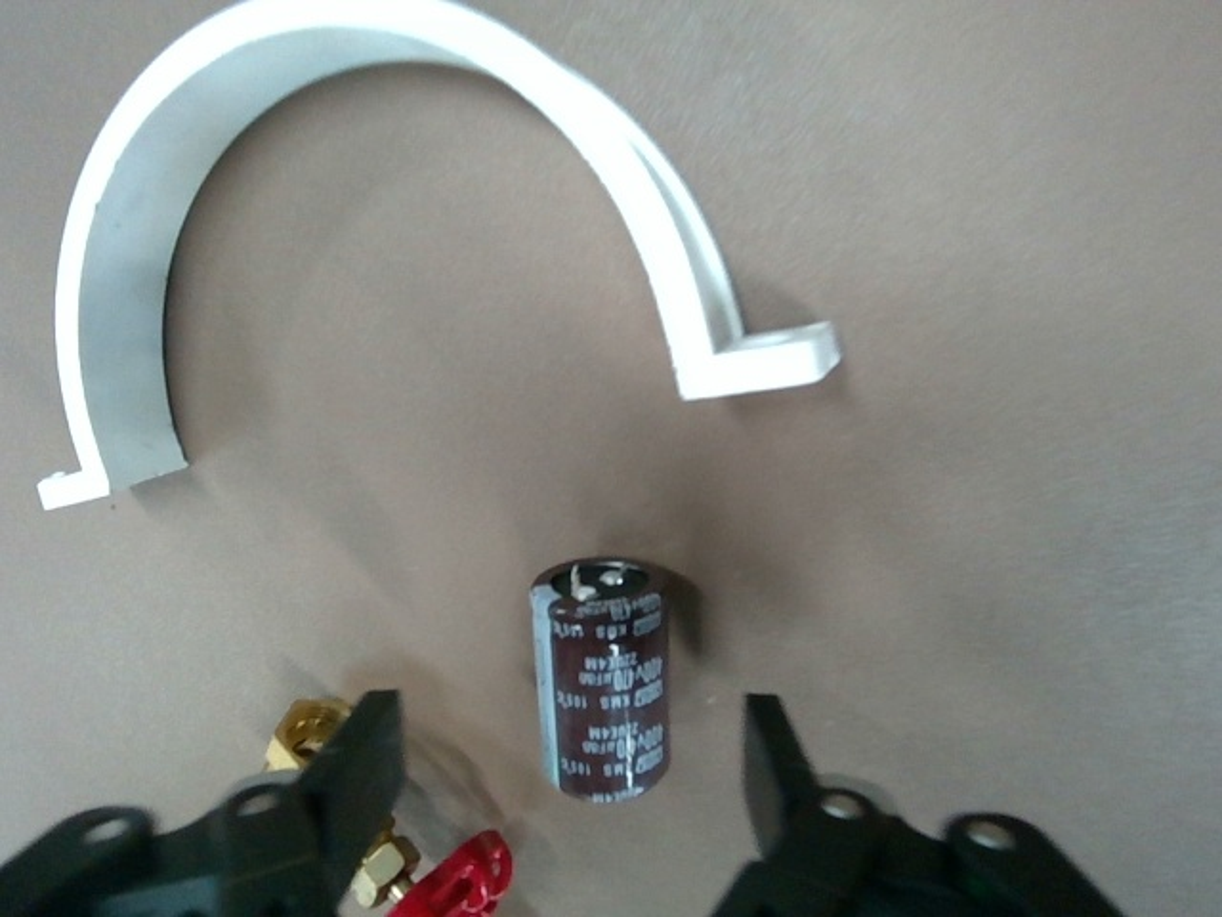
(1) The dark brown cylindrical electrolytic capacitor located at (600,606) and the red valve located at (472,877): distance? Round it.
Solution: Approx. 3 inches
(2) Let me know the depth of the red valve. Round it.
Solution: Approx. 7 inches
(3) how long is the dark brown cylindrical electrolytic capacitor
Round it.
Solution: Approx. 2 inches
